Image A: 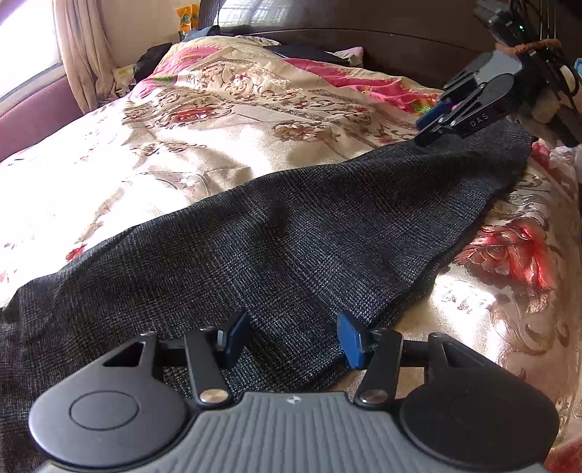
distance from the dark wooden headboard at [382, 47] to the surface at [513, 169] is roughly 58.5 centimeters
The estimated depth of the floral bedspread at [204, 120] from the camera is 45.2 centimeters.
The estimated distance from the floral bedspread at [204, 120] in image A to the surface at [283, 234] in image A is 37.6 centimeters.
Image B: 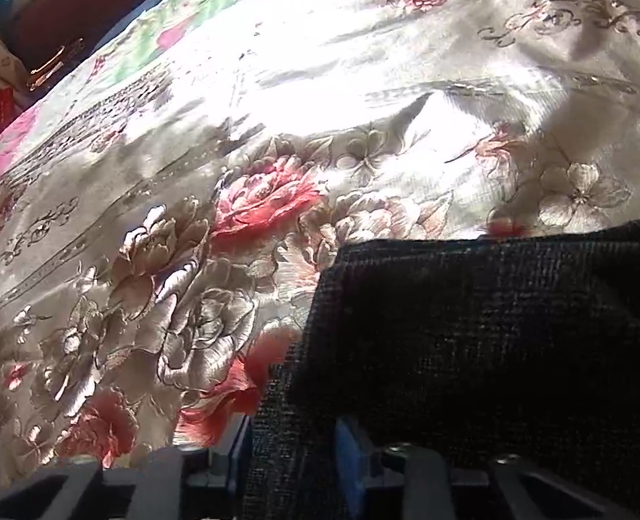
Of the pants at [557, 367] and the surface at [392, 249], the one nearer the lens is the pants at [557, 367].
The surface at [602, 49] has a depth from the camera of 29.0 centimeters.
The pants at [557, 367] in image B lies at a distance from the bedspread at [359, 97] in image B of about 29.5 centimeters.
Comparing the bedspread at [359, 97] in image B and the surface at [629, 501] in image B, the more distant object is the bedspread at [359, 97] in image B.
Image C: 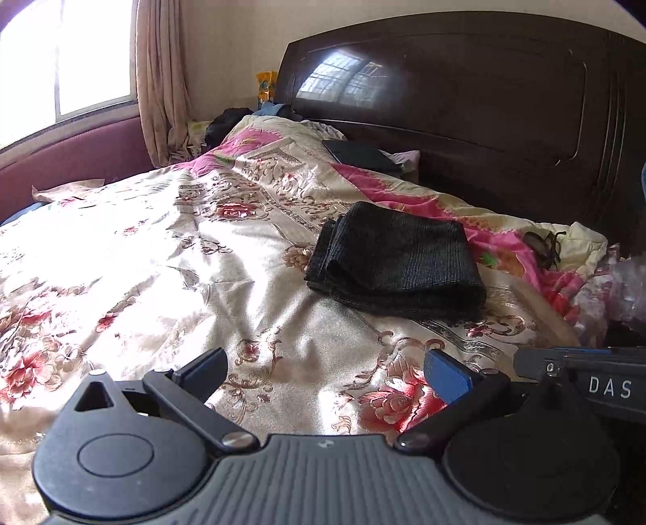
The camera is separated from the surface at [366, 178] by 66.1 centimeters.
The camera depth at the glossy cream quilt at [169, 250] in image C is 51.7 centimeters.
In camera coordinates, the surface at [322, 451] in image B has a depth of 14.3 centimeters.
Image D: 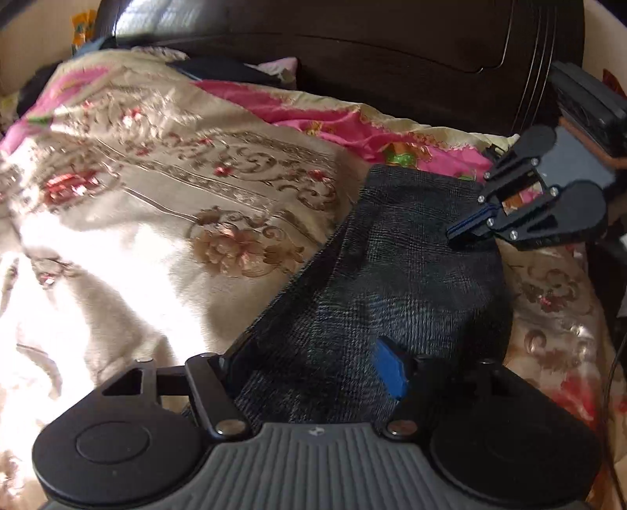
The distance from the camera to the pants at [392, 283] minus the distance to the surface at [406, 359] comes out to 10.3 centimeters.
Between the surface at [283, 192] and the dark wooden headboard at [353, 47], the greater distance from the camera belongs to the dark wooden headboard at [353, 47].
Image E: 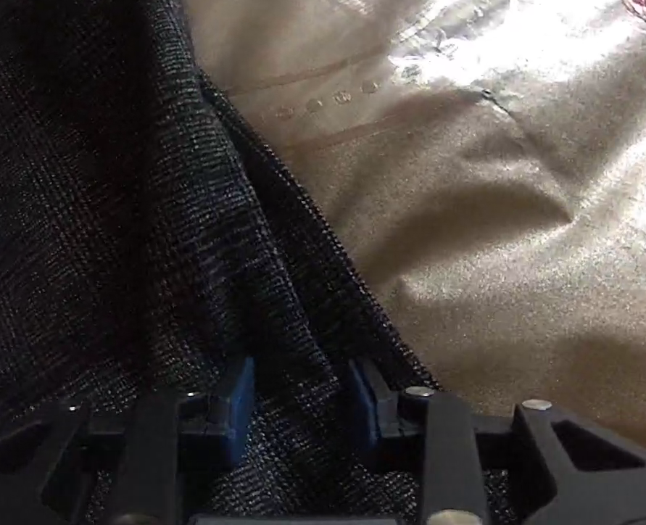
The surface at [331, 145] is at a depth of 17.9 centimeters.
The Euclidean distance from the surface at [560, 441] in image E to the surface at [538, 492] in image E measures 1.4 centimeters.
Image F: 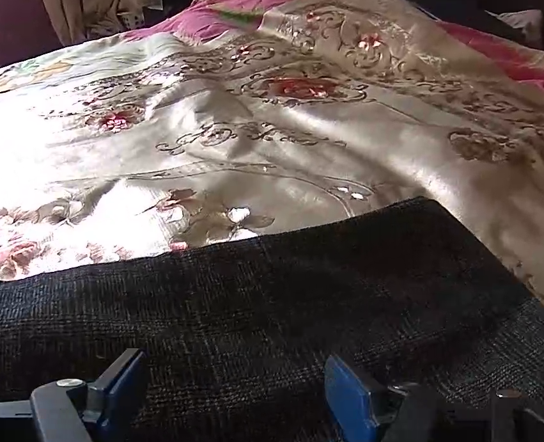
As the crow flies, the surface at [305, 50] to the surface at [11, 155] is 49.2 centimeters.
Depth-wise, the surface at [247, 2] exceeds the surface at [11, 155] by 38.9 centimeters.
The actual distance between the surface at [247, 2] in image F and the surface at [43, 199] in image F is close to 65.8 centimeters.
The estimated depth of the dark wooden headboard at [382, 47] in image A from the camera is 57.9 centimeters.
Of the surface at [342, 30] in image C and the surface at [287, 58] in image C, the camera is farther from the surface at [287, 58] in image C.
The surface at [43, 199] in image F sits 40.9 centimeters from the camera.
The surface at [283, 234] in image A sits 20.6 centimeters from the camera.
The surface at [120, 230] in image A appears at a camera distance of 23.2 centimeters.
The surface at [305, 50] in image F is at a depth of 76.4 centimeters.
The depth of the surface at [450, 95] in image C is 62.8 centimeters.
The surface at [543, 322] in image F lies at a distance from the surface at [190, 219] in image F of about 25.9 centimeters.
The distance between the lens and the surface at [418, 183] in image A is 23.6 centimeters.
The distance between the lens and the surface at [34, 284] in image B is 46.1 centimeters.
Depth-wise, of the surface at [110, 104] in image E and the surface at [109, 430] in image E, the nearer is the surface at [109, 430] in image E.
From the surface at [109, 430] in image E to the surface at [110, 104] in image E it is 13.3 centimeters.
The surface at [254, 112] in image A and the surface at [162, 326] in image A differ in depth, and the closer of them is the surface at [162, 326] in image A.
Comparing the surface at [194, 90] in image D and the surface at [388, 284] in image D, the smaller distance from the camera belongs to the surface at [388, 284] in image D.
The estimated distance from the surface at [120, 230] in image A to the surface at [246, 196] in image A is 13.4 centimeters.
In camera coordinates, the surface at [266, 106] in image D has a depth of 38.8 centimeters.
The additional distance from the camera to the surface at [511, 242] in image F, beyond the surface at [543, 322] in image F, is 10.6 centimeters.
